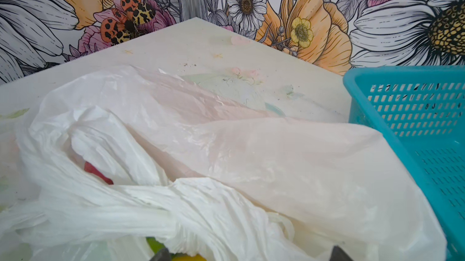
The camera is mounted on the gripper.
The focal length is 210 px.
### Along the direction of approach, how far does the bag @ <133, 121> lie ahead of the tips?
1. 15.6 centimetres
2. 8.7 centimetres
2

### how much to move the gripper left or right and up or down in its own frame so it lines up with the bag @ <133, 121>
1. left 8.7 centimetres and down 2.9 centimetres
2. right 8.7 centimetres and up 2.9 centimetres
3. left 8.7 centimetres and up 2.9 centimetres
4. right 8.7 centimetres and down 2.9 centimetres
3

